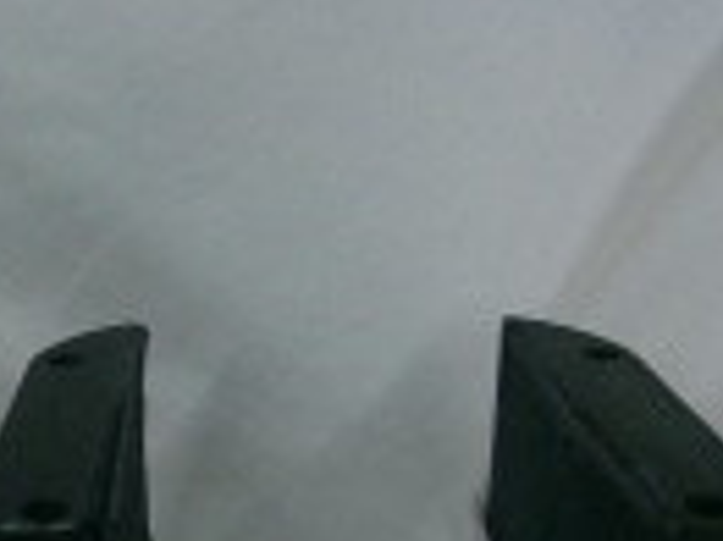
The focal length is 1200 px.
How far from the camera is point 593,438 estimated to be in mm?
84

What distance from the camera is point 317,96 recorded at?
0.428 ft

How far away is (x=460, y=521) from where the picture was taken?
0.100m

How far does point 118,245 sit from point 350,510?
37mm

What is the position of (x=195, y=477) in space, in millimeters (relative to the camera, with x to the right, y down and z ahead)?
(-14, 18, 101)

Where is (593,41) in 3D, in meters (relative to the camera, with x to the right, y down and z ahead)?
(0.024, -0.024, 0.134)

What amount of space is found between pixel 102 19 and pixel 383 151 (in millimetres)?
38

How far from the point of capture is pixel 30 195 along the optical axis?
12.0 cm

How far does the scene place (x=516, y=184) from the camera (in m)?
0.121

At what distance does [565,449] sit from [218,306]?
0.039m

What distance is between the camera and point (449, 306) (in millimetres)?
112

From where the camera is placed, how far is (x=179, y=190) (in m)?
0.121

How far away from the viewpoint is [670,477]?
7.7 cm

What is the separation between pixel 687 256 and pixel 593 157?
0.014 meters

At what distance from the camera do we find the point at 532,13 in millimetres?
137

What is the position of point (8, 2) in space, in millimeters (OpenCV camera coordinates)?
(-41, -31, 137)
